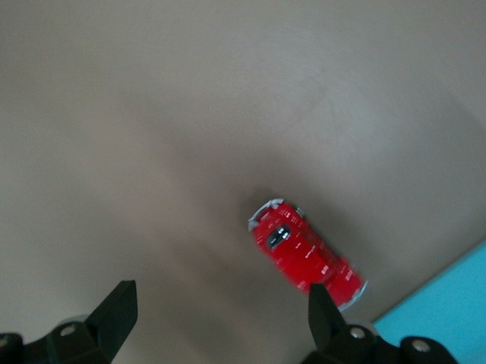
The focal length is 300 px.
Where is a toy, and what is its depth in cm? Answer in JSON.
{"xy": [284, 235], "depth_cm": 22.9}
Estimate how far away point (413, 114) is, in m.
0.236
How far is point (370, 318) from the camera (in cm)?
26.8
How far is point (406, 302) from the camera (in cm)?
25.9
